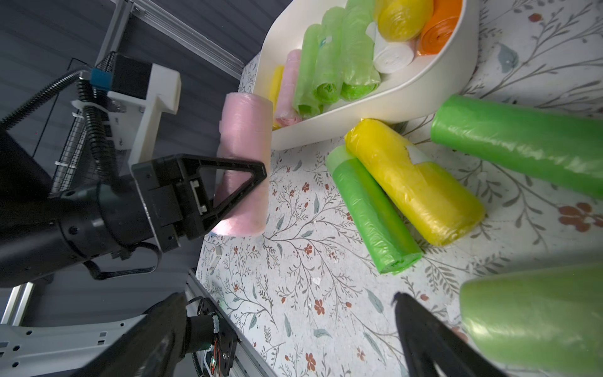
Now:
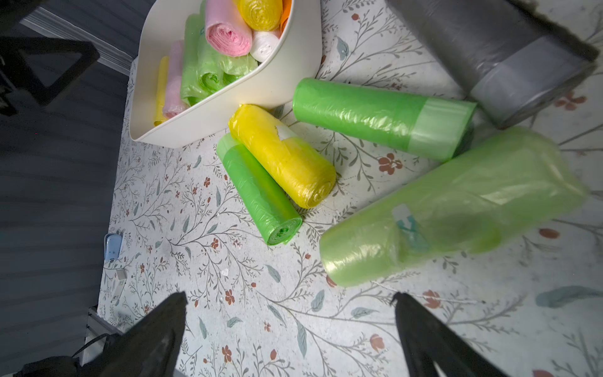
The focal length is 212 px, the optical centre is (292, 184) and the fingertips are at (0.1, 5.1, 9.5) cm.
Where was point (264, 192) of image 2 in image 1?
[381, 215]
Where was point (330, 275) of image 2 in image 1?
[474, 339]
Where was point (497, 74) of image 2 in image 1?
out of view
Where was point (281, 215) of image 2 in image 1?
[402, 246]
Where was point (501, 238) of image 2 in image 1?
out of view
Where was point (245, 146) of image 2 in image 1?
[361, 162]
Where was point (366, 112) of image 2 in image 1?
[562, 148]
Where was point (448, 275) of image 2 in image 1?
out of view
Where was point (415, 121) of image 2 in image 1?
out of view
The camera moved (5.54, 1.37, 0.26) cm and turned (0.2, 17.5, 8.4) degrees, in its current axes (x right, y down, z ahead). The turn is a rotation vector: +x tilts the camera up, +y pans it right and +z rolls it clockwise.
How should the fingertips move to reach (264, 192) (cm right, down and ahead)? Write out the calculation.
Same point in image 1: (381, 215)
Lens distortion: small
Without the rotation = (381, 215) rotated by (-0.2, -17.5, -8.4) degrees = (315, 206)
Shift in x = 315 − 264 = 51 px
Pixels from centre = 315 − 292 = 23 px
Depth = (focal length × move right − pixels from centre × move ahead) ÷ shift = (212 × 5.54 − 23 × 0.26) ÷ 51 = (1174.48 − 5.98) ÷ 51 = 1168.5 ÷ 51 = 22.9 cm
Right of the camera ≈ -2.9 cm
Down from the camera ≈ 0.7 cm
From the fingertips = (right, down, depth) − fingertips = (-2.9, 0.7, 22.9) − (0.1, 5.1, 9.5) = (-3.0, -4.4, 13.4) cm
Between the fingers? no
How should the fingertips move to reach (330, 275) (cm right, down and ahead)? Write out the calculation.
Same point in image 1: (474, 339)
Lens distortion: small
Without the rotation = (474, 339) rotated by (-0.2, -17.5, -8.4) degrees = (399, 292)
Shift in x = 399 − 330 = 69 px
Pixels from centre = 399 − 292 = 107 px
Depth = (focal length × move right − pixels from centre × move ahead) ÷ shift = (212 × 5.54 − 107 × 0.26) ÷ 69 = (1174.48 − 27.82) ÷ 69 = 1146.66 ÷ 69 = 16.6 cm
Right of the camera ≈ 3.0 cm
Down from the camera ≈ 6.6 cm
From the fingertips = (right, down, depth) − fingertips = (3.0, 6.6, 16.6) − (0.1, 5.1, 9.5) = (2.9, 1.5, 7.1) cm
Between the fingers? no
